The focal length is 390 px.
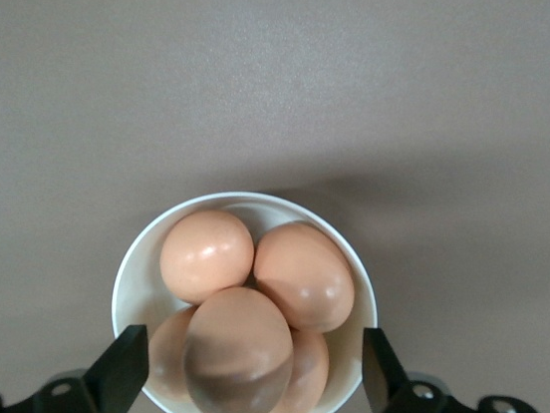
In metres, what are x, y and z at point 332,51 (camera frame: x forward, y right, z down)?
(0.190, 0.029, -0.078)

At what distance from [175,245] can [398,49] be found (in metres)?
0.14

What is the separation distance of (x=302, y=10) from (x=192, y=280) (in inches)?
5.52

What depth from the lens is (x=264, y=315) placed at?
6.09 inches

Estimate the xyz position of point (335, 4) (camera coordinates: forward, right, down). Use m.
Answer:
(0.186, 0.030, -0.100)

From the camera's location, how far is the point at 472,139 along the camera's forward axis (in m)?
0.19

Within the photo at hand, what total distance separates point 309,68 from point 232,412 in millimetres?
158

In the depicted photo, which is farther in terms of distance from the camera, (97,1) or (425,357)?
(425,357)

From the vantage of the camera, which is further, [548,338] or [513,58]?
[548,338]

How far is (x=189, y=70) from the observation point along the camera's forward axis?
198mm

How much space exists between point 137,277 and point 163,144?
0.07 metres

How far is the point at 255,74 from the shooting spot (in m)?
0.20

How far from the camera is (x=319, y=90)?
195 mm

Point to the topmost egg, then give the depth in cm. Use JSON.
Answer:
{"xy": [237, 355], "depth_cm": 14.6}

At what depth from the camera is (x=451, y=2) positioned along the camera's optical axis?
181 mm

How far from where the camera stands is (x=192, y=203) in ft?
0.55

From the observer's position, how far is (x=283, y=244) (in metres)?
0.17

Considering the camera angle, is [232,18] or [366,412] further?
[366,412]
